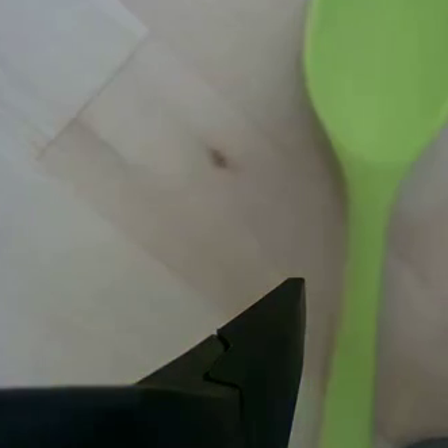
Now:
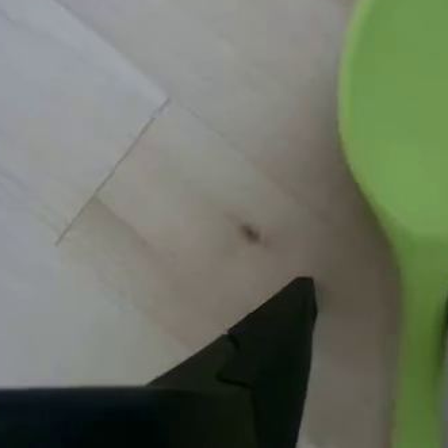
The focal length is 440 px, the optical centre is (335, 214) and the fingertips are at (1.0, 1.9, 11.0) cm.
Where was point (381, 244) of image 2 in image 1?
[332, 170]
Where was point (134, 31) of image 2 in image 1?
out of view
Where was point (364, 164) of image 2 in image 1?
[322, 95]
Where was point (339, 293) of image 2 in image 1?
[292, 212]
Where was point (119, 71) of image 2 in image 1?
[106, 7]
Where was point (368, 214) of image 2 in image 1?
[323, 141]
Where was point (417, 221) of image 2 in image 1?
[364, 149]
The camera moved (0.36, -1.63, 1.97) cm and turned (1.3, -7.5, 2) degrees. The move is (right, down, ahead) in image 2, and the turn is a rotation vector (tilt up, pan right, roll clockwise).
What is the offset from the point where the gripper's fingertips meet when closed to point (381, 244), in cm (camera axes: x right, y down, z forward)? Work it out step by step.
Match in image 1: (332, 170)
Lens distortion: small
Corrected for the turn = (332, 170) rotated by (-1.3, 7.5, -2) degrees = (388, 179)
Disparity in y = 179 − 244 = -65 px
Pixels from centre = 179 − 214 = -35 px
Depth = (focal length × move down − pixels from centre × move ahead) / disparity = (440 × (-1.63) − (-35) × 1.97) / (-65) = (-717.2 − (-68.95)) / (-65) = -648.25 / (-65) = 10.0 cm
Right of the camera = (x − centre x) × depth / focal length = (381 − 335) × 10.0 / 440 = 1.0 cm
Down from the camera = (y − centre y) × depth / focal length = (244 − 214) × 10.0 / 440 = 0.7 cm
From the fingertips = (right, down, depth) − fingertips = (1.0, 0.7, 10.0) − (1.0, 1.9, 11.0) = (0.0, -1.2, -1.0) cm
Would the fingertips close on that exact spot? maybe
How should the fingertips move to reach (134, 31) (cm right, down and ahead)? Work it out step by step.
Match in image 1: out of view, so can't triangulate
Depth ≈ 9.8 cm
Right of the camera = (x − centre x) × depth / focal length = (134 − 335) × 9.8 / 440 = -4.5 cm
Down from the camera = (y − centre y) × depth / focal length = (31 − 214) × 9.8 / 440 = -4.1 cm
From the fingertips = (right, down, depth) − fingertips = (-4.5, -4.1, 9.8) − (1.0, 1.9, 11.0) = (-5.5, -6.0, -1.2) cm
Would the fingertips close on that exact spot? no
